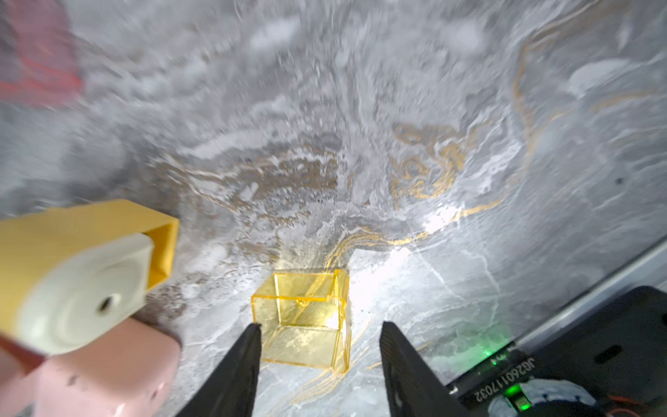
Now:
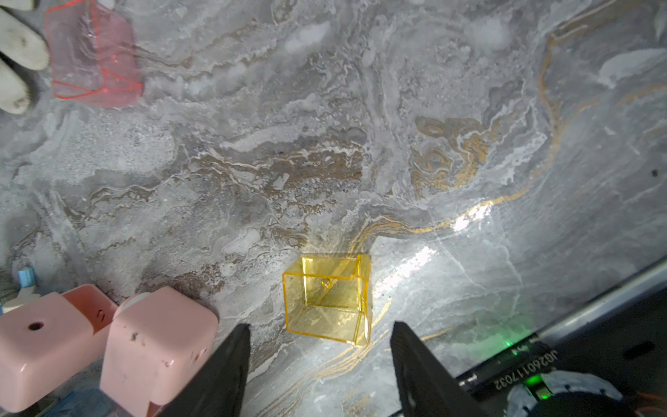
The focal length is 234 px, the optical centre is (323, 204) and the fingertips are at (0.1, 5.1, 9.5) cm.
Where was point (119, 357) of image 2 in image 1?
[54, 405]
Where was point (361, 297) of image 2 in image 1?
[339, 315]
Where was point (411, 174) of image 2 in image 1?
[388, 183]
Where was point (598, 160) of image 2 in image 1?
[569, 169]
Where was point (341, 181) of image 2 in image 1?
[315, 191]
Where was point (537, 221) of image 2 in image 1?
[513, 229]
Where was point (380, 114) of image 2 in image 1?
[356, 119]
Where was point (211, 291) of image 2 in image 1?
[171, 316]
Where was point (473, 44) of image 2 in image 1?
[449, 48]
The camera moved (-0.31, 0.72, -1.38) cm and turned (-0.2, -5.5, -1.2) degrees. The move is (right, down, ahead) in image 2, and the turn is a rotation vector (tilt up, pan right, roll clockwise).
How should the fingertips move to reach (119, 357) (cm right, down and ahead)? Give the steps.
In image 1: (54, 405)
Lens distortion: small
With the camera's turn undone = (54, 405) rotated by (0.2, 5.5, 1.2) degrees = (98, 380)
Disparity in y = 380 - 357 = 23 px
Pixels from centre = 380 - 204 = 176 px
Depth = (focal length * move down - pixels from centre * move ahead) / disparity = (234 * 0.72 - 176 * (-1.38)) / 23 = (168.48 - (-242.88)) / 23 = 411.36 / 23 = 17.9 cm
Right of the camera ~ -15.6 cm
Down from the camera ~ 11.0 cm
From the fingertips = (right, down, depth) - fingertips = (-15.6, 11.0, 17.9) - (0.1, 5.1, 9.5) = (-15.7, 5.9, 8.4) cm
Between the fingers? no
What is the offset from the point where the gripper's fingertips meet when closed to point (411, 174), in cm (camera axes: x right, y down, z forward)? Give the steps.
In image 1: (388, 183)
Lens distortion: small, but non-square pixels can throw off triangulation
Estimated depth ~ 16.2 cm
Right of the camera ~ 6.1 cm
Down from the camera ~ -1.9 cm
From the fingertips = (right, down, depth) - fingertips = (6.1, -1.9, 16.2) - (0.1, 5.1, 9.5) = (6.0, -7.0, 6.7) cm
Between the fingers? no
